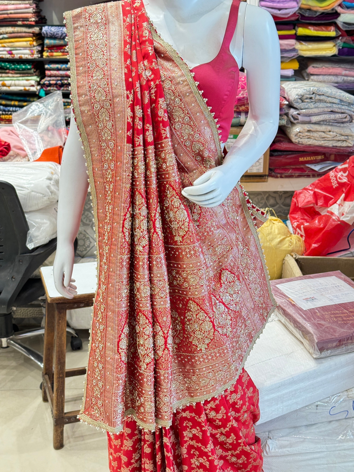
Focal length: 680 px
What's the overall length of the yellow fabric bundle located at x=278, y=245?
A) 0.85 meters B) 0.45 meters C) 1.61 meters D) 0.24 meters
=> D)
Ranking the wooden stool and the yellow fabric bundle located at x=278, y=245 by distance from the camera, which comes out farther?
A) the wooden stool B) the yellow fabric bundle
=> B)
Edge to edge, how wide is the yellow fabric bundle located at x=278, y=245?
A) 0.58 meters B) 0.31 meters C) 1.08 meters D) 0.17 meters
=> D)
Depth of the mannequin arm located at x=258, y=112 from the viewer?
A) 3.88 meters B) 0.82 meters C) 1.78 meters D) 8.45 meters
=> C)
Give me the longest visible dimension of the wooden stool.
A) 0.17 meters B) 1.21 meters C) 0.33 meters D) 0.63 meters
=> D)
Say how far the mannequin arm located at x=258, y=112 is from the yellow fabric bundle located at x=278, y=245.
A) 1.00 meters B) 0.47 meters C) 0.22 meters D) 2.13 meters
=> A)
